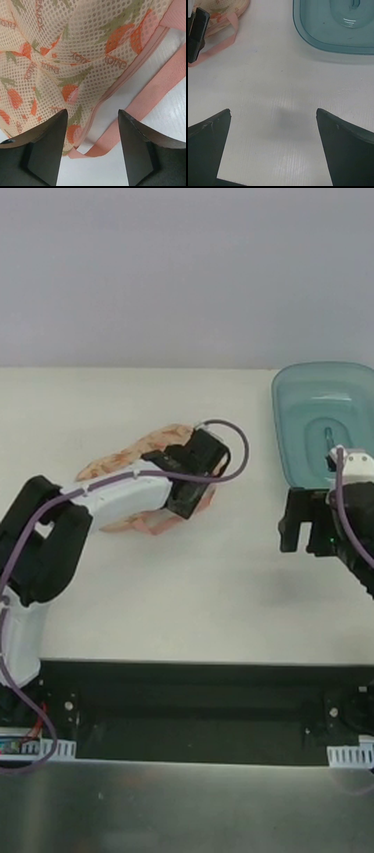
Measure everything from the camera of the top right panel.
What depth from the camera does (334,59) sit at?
324 mm

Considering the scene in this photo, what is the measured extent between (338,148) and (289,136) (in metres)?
0.22

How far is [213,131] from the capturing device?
0.11m

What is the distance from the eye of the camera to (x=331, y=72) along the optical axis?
32.2cm

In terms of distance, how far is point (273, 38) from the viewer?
0.35 metres

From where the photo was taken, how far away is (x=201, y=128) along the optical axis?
0.301 feet

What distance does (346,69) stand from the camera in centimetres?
31.9

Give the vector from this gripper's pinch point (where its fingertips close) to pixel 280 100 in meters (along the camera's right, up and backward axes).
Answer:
(0.007, 0.002, -0.180)

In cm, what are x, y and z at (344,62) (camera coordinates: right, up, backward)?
(13.3, 6.3, -32.1)

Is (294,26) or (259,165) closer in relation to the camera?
(259,165)

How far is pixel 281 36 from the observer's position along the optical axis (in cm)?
34.6

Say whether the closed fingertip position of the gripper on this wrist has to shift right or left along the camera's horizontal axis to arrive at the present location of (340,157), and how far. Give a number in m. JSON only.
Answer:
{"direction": "right", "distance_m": 0.046}

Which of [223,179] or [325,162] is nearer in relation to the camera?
[325,162]

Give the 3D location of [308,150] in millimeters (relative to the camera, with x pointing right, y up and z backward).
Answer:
(57, -118, -309)

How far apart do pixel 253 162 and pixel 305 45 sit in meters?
0.28

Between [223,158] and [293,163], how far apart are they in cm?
15.6

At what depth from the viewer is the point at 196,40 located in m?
0.26

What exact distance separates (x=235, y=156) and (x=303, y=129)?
16.1cm

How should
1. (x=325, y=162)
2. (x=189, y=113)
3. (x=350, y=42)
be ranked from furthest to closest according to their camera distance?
(x=189, y=113)
(x=350, y=42)
(x=325, y=162)

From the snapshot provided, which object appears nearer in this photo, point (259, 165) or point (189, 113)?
point (259, 165)

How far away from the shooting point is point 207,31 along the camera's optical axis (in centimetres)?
34.1

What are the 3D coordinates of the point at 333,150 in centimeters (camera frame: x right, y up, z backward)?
(3.8, -4.2, -10.9)

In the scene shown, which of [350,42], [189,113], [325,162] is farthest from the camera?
[189,113]

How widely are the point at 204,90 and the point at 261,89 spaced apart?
142 millimetres

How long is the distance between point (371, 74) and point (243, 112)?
0.28m

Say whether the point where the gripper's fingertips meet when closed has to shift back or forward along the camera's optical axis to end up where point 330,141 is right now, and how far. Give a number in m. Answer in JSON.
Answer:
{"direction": "back", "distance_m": 0.034}

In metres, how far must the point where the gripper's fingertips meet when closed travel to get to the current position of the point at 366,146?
0.09
